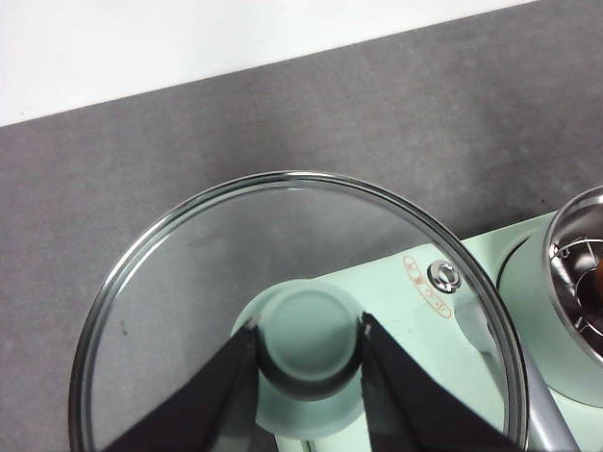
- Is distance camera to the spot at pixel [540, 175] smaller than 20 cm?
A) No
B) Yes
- A
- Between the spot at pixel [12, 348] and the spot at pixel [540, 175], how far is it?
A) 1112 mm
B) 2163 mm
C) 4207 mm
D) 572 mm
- D
